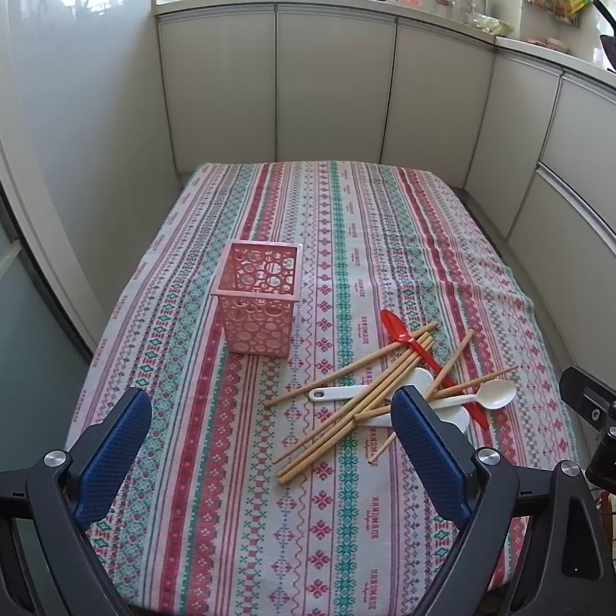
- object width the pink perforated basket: 72 millimetres
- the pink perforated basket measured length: 120 millimetres
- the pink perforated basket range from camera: 296 millimetres
